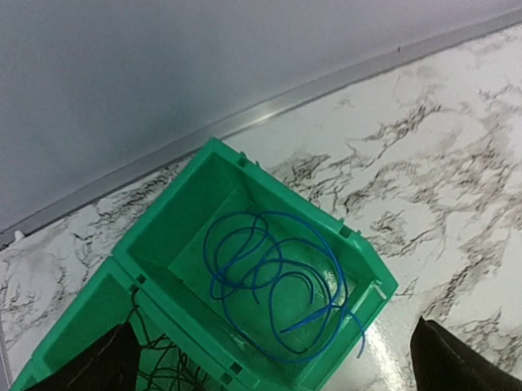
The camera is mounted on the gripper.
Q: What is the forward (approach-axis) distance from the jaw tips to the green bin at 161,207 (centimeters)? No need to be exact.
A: Around 14 centimeters to go.
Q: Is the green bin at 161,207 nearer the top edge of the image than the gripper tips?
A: Yes.
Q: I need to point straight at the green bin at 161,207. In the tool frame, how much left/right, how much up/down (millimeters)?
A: You'd move 82 millimeters left and 34 millimeters down.
